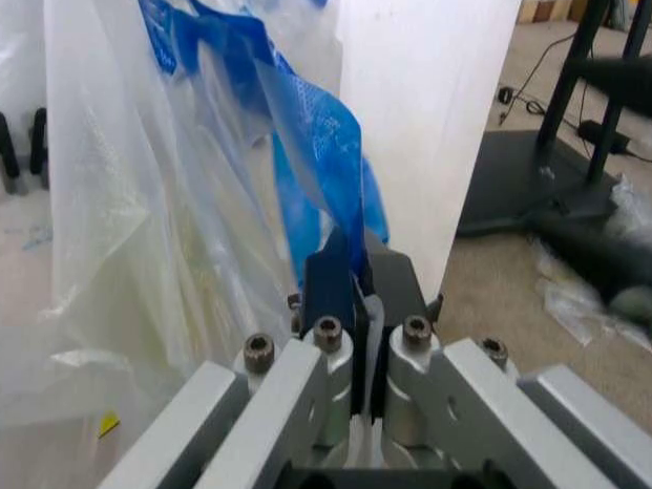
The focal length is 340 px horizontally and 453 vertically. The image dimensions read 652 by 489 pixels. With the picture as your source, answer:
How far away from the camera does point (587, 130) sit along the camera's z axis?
1.499 m

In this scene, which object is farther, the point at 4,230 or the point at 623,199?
the point at 623,199

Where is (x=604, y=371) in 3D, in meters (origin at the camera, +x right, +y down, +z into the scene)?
(0.592, 0.203, 0.734)

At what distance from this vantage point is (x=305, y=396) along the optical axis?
2.90 inches

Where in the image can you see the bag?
[196, 200]

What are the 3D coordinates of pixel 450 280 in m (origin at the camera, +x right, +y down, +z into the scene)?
(0.319, 0.069, 0.877)

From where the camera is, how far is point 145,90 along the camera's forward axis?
0.715ft

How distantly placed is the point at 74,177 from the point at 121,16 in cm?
8.1

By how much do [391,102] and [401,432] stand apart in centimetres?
36.8

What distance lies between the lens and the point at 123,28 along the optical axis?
208 millimetres

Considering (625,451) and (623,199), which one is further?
(623,199)

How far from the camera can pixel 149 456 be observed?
6.1cm

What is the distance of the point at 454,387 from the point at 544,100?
7.330ft

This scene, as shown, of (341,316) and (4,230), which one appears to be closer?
(341,316)

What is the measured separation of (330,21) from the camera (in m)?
0.304

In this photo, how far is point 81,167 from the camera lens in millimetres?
213

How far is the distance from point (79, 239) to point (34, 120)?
0.058 metres

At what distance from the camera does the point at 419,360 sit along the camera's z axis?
86mm
